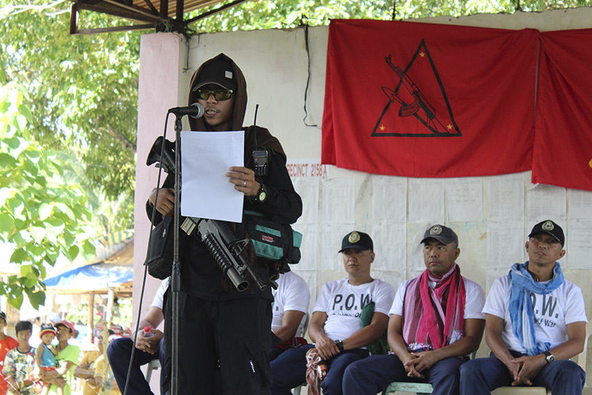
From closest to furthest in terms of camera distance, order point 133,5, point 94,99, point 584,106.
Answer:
point 584,106, point 133,5, point 94,99

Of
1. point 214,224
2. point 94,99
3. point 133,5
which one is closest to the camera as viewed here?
point 214,224

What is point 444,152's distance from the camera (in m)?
5.23

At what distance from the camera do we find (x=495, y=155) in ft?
16.7

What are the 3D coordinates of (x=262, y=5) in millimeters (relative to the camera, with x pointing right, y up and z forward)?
(-472, 2676, 9648)

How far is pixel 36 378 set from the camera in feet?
24.0

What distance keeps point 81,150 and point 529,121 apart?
38.5ft

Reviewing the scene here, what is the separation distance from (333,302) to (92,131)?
7.57 meters

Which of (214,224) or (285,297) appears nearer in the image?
(214,224)

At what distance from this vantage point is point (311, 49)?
5746mm

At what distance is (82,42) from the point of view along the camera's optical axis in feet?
33.6

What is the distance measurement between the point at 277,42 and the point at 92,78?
16.8 ft

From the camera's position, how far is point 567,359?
3.88 meters

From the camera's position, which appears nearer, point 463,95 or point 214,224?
point 214,224

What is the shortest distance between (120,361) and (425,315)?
2.06 meters

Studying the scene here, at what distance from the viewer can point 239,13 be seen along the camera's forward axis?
386 inches

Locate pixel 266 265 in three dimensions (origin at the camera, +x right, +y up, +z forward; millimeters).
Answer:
(-118, -271, 2746)

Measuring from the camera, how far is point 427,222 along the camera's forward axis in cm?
530

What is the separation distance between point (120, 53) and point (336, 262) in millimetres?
6472

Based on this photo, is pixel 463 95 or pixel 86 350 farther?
pixel 86 350

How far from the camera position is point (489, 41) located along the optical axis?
516 cm

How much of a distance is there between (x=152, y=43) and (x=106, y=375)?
316cm

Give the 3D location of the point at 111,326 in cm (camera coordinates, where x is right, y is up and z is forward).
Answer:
(-319, -223, 1196)
